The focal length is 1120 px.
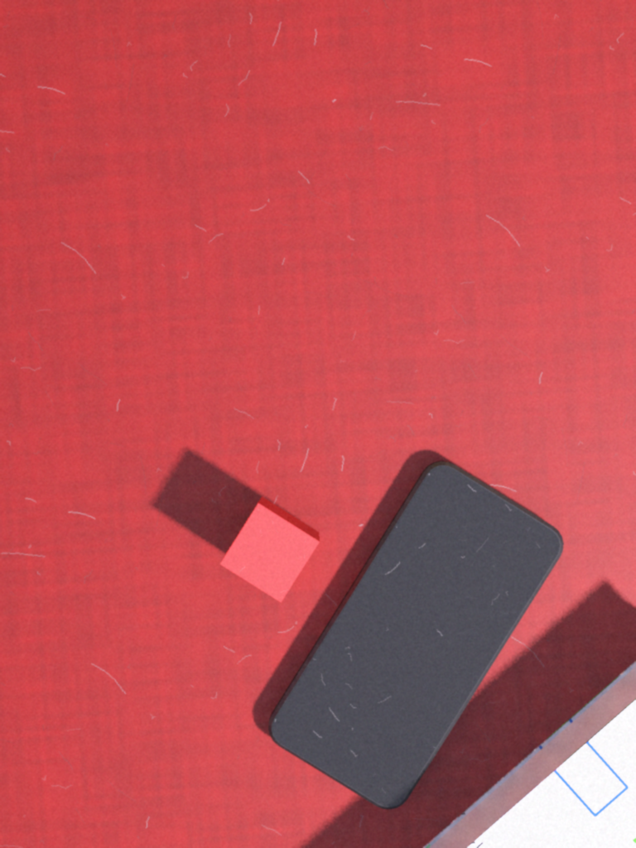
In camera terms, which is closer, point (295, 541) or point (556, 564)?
point (295, 541)

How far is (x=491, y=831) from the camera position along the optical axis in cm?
45.8

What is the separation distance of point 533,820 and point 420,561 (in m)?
0.114

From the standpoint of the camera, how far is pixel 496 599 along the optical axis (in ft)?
1.571

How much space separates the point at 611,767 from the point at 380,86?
11.77 inches

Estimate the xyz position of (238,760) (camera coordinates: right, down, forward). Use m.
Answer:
(-0.035, 0.147, 0.489)

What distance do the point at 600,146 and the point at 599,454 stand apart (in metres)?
0.132

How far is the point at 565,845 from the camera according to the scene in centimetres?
45.8

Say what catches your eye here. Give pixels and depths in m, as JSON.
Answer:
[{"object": "cube", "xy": [271, 549], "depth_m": 0.457}]

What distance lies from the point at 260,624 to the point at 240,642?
0.011 meters

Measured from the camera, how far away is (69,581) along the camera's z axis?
0.487 metres

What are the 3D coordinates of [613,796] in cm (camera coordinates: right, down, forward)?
(12.0, 15.1, 45.7)

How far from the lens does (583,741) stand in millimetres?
464

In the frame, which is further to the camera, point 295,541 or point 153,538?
point 153,538

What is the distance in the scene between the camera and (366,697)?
1.575 feet

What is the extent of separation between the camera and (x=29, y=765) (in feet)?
1.605

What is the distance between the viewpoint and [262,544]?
1.498 ft
